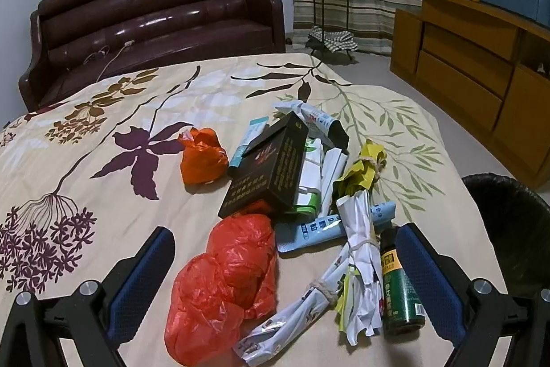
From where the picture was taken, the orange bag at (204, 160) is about 0.216 m away.
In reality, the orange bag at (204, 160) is 0.038 m wide.
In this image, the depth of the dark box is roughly 0.168 m.
